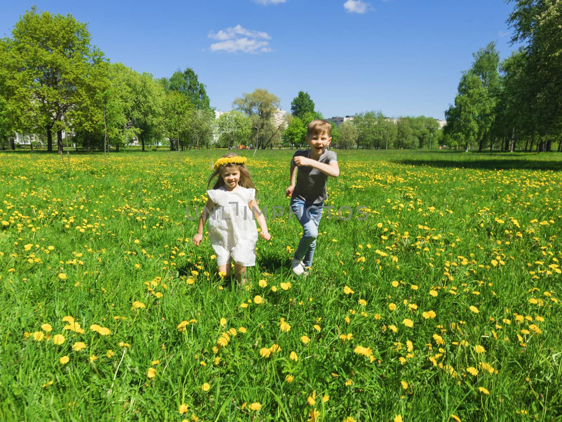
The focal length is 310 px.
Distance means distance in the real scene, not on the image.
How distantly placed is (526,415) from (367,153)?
127 ft

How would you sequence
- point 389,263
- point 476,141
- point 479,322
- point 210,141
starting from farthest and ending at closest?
1. point 476,141
2. point 210,141
3. point 389,263
4. point 479,322

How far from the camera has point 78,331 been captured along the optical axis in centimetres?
212

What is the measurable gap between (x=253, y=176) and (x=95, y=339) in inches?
393

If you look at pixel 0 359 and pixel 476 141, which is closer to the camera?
pixel 0 359

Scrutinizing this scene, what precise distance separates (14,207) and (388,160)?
72.4ft

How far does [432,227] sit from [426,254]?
1.58 meters

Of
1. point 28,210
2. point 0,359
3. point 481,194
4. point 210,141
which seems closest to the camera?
point 0,359

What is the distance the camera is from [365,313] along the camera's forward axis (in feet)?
9.33

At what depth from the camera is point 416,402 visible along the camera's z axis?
201 cm

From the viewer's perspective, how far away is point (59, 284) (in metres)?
3.02

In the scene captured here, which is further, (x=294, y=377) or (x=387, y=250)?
(x=387, y=250)

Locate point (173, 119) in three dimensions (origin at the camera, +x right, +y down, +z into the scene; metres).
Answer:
(-17.19, -14.57, 48.51)

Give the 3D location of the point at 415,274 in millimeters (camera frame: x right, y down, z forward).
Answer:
(1652, 777, 3780)

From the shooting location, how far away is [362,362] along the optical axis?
2.32 meters

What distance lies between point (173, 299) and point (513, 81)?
77.7ft

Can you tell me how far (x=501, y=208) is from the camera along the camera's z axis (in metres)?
6.93

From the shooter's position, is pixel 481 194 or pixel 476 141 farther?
pixel 476 141

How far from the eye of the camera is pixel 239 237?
3202 millimetres

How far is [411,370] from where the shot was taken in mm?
2268

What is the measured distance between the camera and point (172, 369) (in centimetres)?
213

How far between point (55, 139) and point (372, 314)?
310ft

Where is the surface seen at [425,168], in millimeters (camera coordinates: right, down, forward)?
(7623, -2247, 16263)
